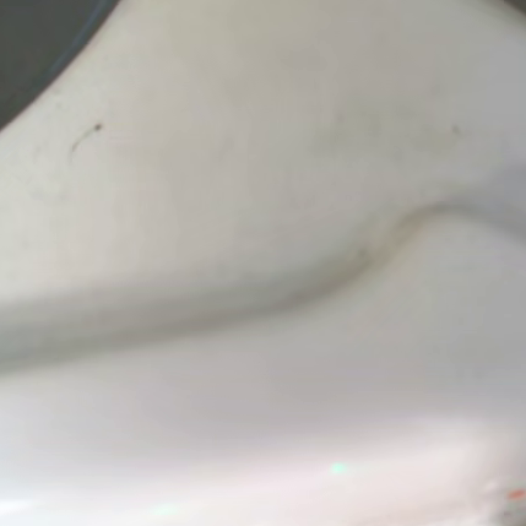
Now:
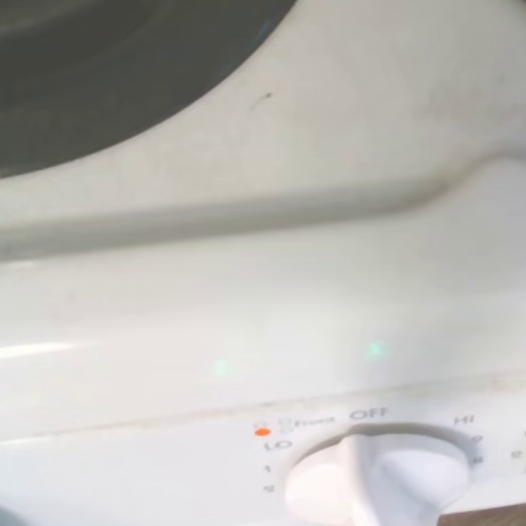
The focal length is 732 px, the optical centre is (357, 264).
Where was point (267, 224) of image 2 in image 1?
[105, 330]
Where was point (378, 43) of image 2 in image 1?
[258, 41]
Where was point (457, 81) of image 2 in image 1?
[376, 94]
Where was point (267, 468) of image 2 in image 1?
out of view
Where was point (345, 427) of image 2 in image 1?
out of view
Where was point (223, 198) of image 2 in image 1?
[36, 290]
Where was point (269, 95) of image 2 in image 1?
[98, 126]
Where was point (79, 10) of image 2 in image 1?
out of view
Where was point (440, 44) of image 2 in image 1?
[349, 40]
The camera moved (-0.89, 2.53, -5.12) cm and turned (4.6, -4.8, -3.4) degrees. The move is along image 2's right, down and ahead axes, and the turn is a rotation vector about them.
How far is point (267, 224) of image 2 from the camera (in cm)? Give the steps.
Same point in image 1: (105, 330)
Lens distortion: small
Without the rotation = (105, 330) rotated by (-4.6, 4.8, 3.4) degrees = (165, 374)
Disparity in y = 374 - 224 = 150 px
Pixels from centre = 374 - 264 = 110 px
Depth = (focal length * move down - pixels from centre * move ahead) / disparity = (732 * 2.53 - 110 * (-5.12)) / 150 = (1851.96 - (-563.2)) / 150 = 2415.16 / 150 = 16.1 cm
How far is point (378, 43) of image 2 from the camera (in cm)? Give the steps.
Same point in image 1: (258, 41)
Lens distortion: small
Without the rotation = (258, 41) rotated by (-4.6, 4.8, 3.4) degrees = (333, 102)
Disparity in y = 102 - 43 = 59 px
Pixels from centre = 102 - 264 = -162 px
Depth = (focal length * move down - pixels from centre * move ahead) / disparity = (732 * 2.53 - (-162) * (-5.12)) / 59 = (1851.96 - 829.44) / 59 = 1022.52 / 59 = 17.3 cm
